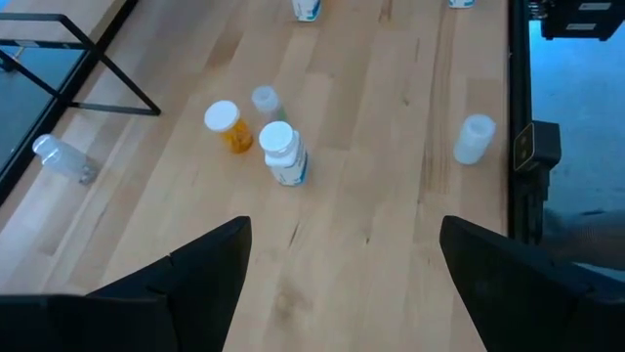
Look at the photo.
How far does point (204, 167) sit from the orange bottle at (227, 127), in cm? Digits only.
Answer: 9.1
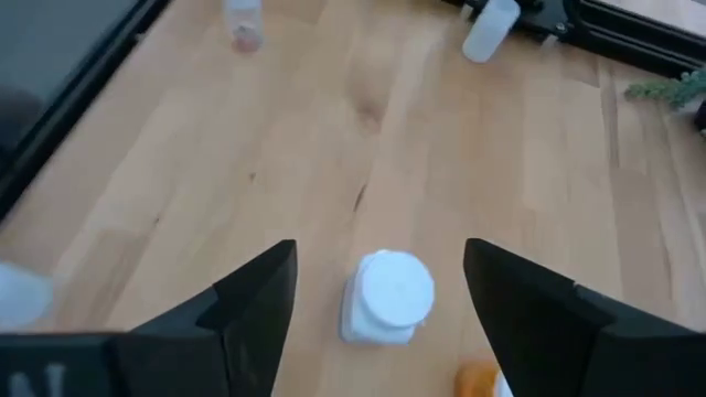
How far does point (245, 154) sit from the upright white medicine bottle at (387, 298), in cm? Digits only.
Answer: 18.0
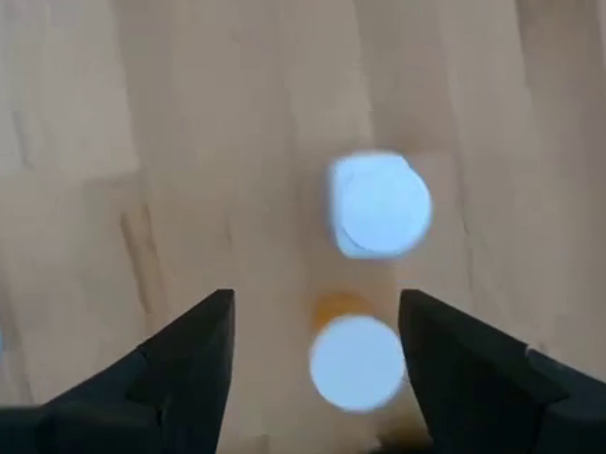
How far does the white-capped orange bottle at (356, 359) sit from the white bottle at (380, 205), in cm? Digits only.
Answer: 7.5
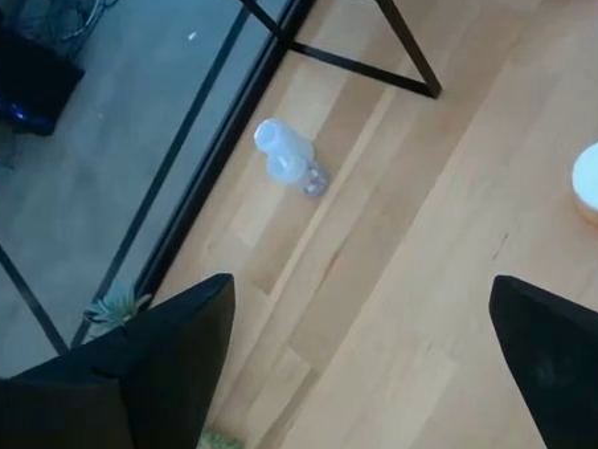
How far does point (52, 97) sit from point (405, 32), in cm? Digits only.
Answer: 285.1
